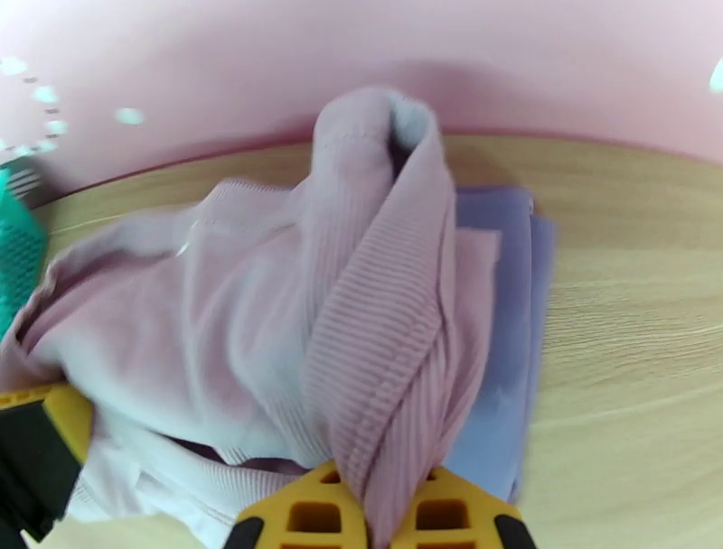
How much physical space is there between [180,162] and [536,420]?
0.339m

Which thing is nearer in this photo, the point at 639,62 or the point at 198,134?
the point at 639,62

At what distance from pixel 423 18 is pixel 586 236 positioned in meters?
0.170

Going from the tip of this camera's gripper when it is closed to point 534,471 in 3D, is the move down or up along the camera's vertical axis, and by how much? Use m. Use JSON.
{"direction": "down", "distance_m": 0.066}

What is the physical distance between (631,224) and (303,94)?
0.800 ft

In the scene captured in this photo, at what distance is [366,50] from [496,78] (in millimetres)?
81

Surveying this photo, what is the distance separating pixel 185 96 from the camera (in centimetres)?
21.6

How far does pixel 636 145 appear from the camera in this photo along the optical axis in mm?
232

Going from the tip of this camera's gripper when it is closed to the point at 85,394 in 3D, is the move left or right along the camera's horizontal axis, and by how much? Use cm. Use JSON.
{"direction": "left", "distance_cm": 13.7}

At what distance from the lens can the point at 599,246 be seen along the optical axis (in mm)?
221

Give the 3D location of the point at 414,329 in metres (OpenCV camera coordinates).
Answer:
(0.008, 0.009, 0.077)

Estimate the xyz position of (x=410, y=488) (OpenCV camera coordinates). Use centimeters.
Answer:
(0.7, 3.9, 6.5)

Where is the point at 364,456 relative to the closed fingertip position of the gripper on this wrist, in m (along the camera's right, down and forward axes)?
(-0.004, -0.016, -0.022)

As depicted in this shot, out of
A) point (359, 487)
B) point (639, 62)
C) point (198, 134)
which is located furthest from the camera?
point (198, 134)

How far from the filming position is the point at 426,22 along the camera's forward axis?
16.3 cm

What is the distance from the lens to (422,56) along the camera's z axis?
0.622ft

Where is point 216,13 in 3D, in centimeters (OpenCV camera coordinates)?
(-8.6, -14.8, 15.2)

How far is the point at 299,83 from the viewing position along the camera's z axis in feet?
0.704

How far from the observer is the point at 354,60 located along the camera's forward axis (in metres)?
0.195

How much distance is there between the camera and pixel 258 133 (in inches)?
10.41

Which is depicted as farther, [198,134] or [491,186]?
[198,134]

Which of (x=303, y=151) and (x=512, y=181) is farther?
(x=303, y=151)

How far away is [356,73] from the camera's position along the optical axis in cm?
20.7

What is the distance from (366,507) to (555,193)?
23.5 cm

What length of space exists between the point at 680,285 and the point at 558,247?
0.109 metres

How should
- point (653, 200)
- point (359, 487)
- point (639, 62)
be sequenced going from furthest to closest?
point (653, 200) > point (639, 62) > point (359, 487)

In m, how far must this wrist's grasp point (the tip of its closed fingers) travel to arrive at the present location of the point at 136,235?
0.160
